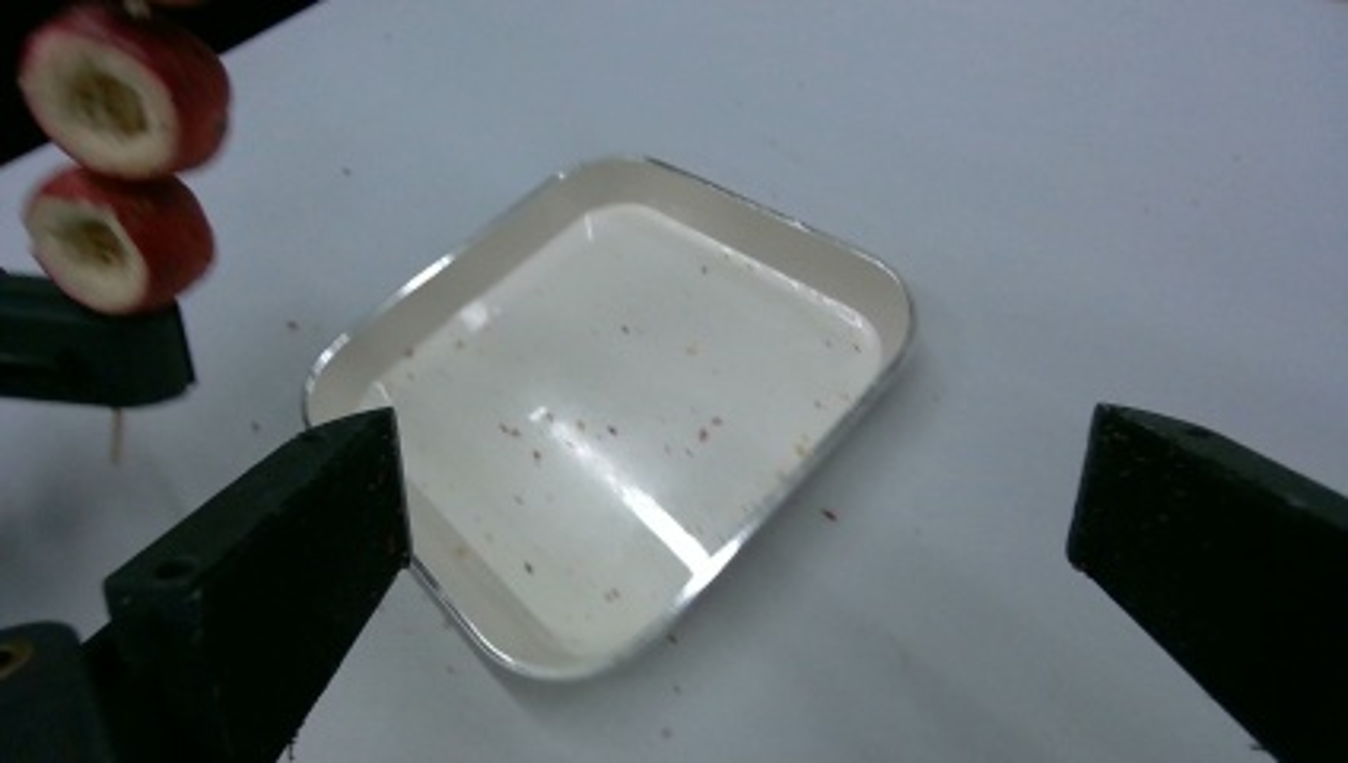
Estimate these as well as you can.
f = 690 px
Ignore everything else; how wide is the tray seen at <866, 271>? Roughly is fine. Tell me briefly.
Best guess: 6 inches.
What's the distance to the fruit seen at <112, 240> from the camera position? Roughly is fine. Tell me briefly.
Close to 5 inches.
For the log: distance between the tray seen at <866, 271> and the fruit seen at <112, 240>? Roughly is fine. Tell me briefly.
7 inches
